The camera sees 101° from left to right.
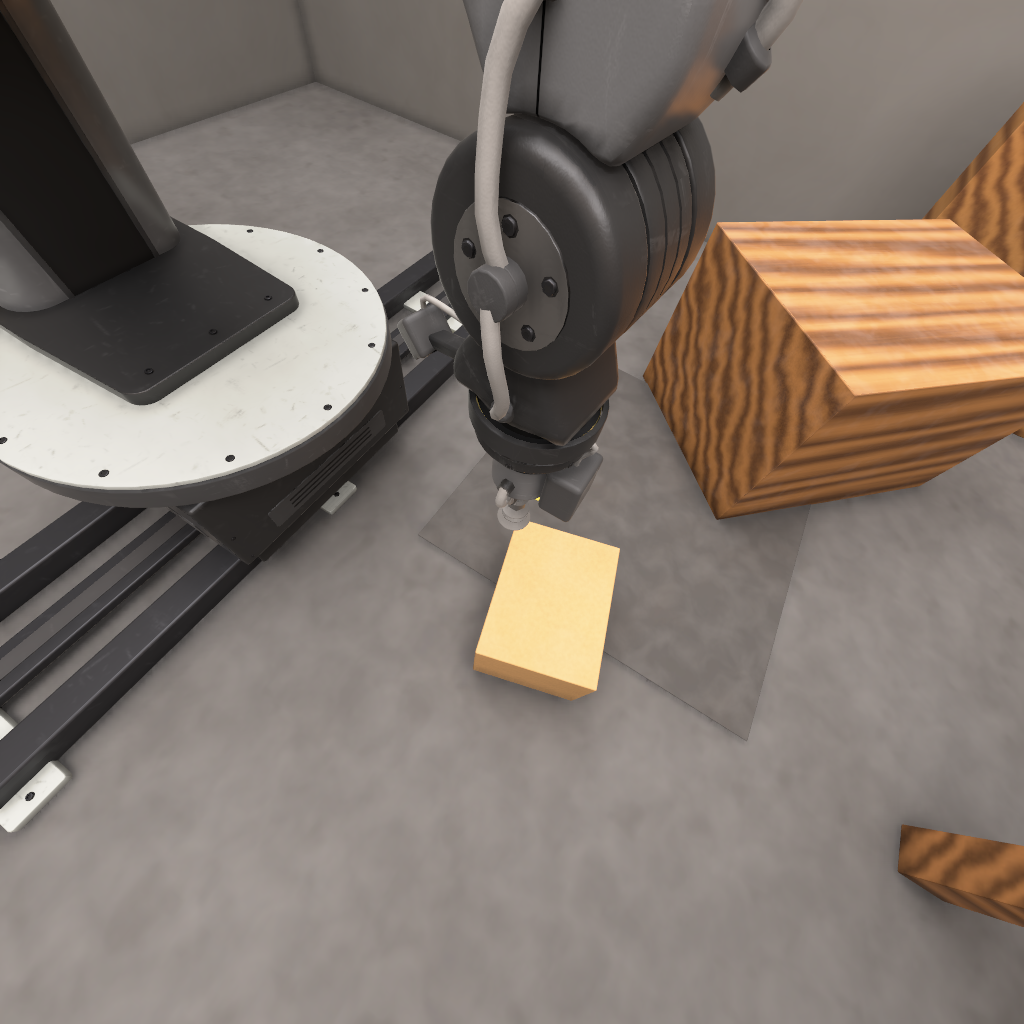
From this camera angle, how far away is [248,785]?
48.5 cm

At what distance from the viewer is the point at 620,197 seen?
0.105m

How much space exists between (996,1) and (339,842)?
160.7 cm

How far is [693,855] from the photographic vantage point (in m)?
0.495

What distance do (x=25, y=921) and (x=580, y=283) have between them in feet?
2.447

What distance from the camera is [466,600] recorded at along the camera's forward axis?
0.615 meters

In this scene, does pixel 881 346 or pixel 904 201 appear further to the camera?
pixel 904 201

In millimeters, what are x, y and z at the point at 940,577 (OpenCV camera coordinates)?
(731, 112, 717)

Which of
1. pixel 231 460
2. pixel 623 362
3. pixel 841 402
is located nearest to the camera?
pixel 231 460

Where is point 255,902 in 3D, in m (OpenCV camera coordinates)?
(-0.267, 0.407, 0.438)

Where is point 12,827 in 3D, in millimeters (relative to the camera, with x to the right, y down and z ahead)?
(-521, 329, 438)

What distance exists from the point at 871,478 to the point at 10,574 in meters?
1.264

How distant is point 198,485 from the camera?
0.396m

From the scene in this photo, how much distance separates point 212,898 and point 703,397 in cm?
91.0

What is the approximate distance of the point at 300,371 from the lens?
467 mm

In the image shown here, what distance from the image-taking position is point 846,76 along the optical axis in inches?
33.30

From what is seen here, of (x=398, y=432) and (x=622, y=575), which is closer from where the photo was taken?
(x=622, y=575)

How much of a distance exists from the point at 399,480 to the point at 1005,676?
99.1cm

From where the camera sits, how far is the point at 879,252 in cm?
62.9

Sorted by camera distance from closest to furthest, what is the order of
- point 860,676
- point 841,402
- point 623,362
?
point 841,402 → point 860,676 → point 623,362

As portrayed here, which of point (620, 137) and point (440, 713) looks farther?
point (440, 713)

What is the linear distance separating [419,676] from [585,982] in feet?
1.166

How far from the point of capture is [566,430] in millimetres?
180
